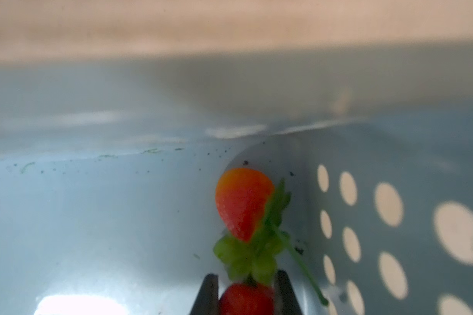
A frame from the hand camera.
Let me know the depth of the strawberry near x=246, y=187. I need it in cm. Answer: I'd say 10.5cm.
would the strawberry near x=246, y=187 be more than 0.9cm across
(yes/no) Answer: yes
